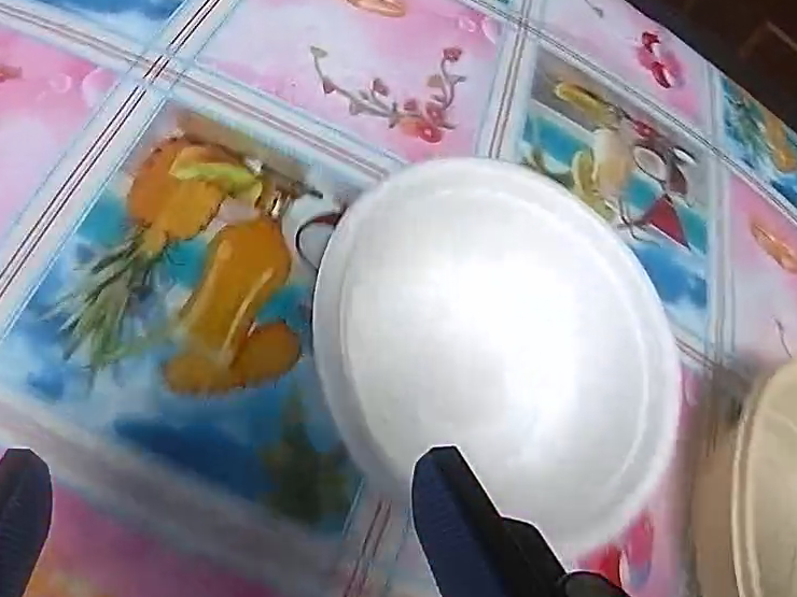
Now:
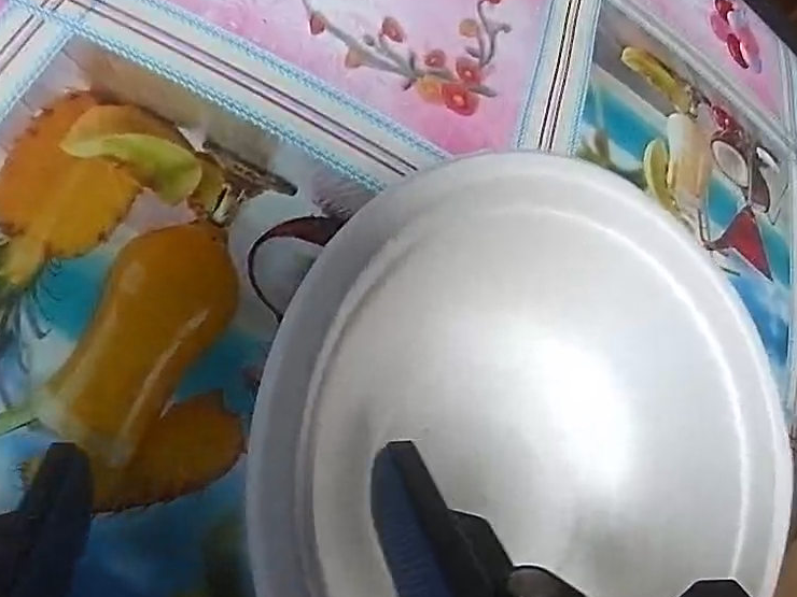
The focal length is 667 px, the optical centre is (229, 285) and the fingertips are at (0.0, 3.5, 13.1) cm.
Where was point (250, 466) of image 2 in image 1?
[307, 364]
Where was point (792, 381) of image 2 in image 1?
[712, 324]
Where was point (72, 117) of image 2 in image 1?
[174, 153]
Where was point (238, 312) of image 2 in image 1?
[291, 270]
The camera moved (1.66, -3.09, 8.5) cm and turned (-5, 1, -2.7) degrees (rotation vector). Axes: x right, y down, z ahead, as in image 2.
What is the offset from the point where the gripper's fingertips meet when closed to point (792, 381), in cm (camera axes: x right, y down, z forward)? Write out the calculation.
In image 1: (712, 324)
Lens distortion: too large to triangulate
Depth: about 18.3 cm
Right of the camera: about 21.3 cm
Down from the camera: about 3.7 cm
From the fingertips = (right, down, depth) - fingertips = (21.3, 3.7, 18.3) - (0.0, 3.5, 13.1) = (21.3, 0.2, 5.2) cm
Would closing now pinch that exact spot? no
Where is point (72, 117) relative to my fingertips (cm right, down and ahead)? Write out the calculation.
In image 1: (174, 153)
Lens distortion: small
Corrected for the turn = (174, 153) rotated by (5, -1, 2.7) degrees = (169, 88)
Parallax in x = 169 - 72 = 97 px
Pixels from centre = 169 - 229 = -60 px
Depth = (focal length * move right - pixels from centre * move ahead) / parallax = (667 * 1.66 - (-60) * 8.5) / 97 = (1107.22 - (-510)) / 97 = 1617.22 / 97 = 16.7 cm
Right of the camera: about -4.1 cm
Down from the camera: about -4.4 cm
From the fingertips = (right, down, depth) - fingertips = (-4.1, -4.4, 16.7) - (0.0, 3.5, 13.1) = (-4.1, -7.9, 3.6) cm
Would closing now pinch that exact spot? no
